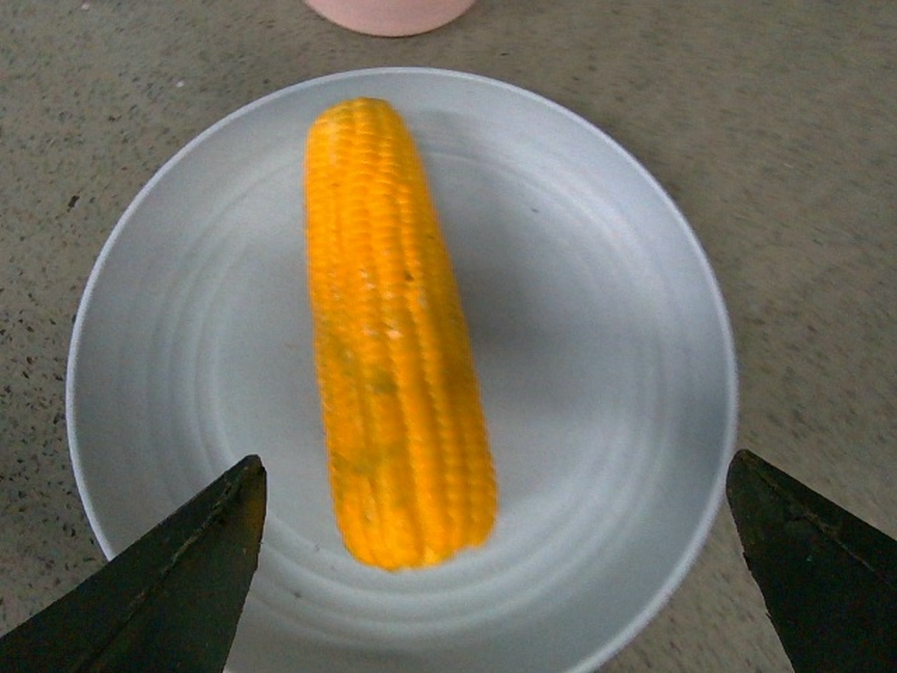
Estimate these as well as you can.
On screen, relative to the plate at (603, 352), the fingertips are lower.
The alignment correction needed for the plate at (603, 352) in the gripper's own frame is 5 cm right and 4 cm down.
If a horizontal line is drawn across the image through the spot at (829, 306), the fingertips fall below it.
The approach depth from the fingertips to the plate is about 10 cm.
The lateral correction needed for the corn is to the left.
